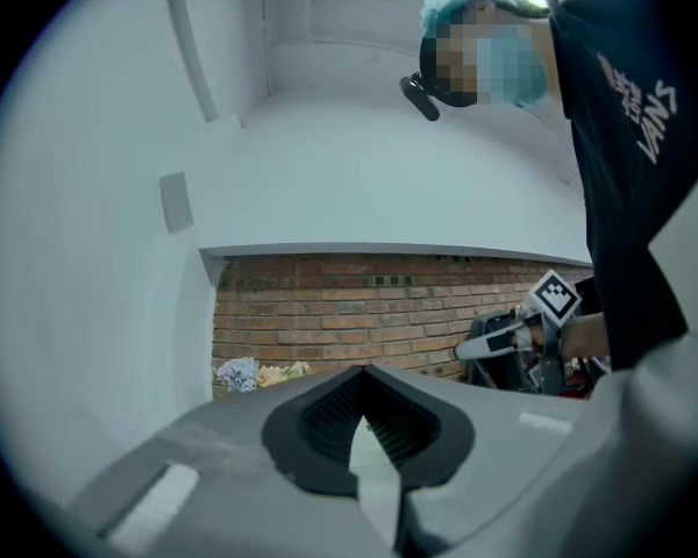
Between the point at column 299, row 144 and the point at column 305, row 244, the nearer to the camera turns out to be the point at column 305, row 244.
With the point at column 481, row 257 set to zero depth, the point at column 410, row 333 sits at -13.5 centimetres.
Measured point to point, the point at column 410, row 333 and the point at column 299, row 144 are 106.6 centimetres apart.
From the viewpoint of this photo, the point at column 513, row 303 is 75.1 centimetres away.
